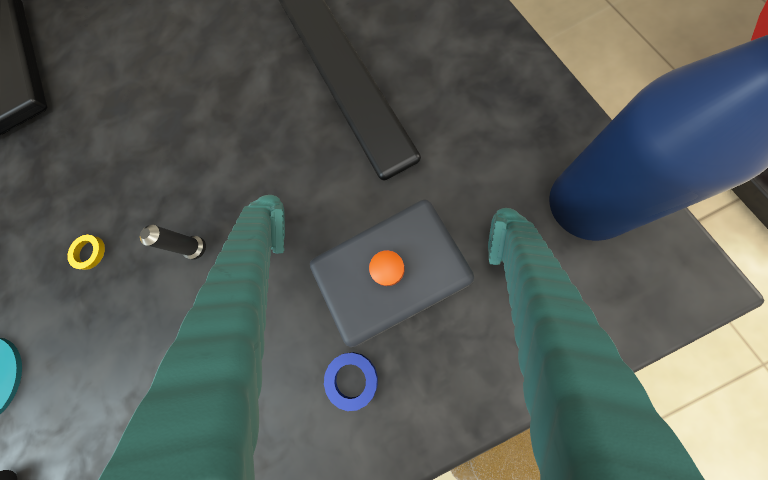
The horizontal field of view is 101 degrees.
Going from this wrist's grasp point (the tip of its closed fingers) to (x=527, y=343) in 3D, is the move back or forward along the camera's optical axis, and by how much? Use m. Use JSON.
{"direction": "back", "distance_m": 0.180}

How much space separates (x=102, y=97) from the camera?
1.385 feet

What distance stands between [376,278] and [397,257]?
2.5 centimetres

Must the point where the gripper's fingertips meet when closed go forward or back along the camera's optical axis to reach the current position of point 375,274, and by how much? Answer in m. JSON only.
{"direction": "back", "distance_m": 0.034}

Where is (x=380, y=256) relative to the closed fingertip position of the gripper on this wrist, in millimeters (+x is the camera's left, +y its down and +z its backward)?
(7, 27, 31)

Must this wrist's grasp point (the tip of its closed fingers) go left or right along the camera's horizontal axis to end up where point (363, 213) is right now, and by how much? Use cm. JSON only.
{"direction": "left", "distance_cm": 2.5}

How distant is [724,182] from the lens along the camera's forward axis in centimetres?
16.8

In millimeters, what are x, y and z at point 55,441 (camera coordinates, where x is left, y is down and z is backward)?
(334, 205, -324)

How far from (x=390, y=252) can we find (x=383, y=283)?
0.03 m

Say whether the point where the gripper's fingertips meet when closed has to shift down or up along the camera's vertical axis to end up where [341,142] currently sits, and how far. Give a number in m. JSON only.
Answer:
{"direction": "up", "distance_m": 0.097}

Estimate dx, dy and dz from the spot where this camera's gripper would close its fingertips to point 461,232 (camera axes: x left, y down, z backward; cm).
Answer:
(-7.4, 0.6, -1.5)

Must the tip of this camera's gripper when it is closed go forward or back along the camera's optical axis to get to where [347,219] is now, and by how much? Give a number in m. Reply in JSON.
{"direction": "forward", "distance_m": 0.034}

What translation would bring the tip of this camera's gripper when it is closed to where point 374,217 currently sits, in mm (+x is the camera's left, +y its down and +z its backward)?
(13, -10, -30)

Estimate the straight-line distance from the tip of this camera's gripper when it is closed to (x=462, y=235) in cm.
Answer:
7.6

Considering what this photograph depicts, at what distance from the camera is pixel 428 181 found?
1.097ft

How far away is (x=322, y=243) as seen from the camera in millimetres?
334

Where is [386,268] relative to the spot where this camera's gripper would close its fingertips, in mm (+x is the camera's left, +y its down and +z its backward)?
(1, 37, 35)

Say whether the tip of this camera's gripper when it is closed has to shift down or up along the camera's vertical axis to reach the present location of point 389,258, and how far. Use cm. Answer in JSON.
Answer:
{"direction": "down", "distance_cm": 2.9}

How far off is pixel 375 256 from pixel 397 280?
28 mm

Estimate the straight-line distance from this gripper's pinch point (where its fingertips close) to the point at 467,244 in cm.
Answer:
8.2
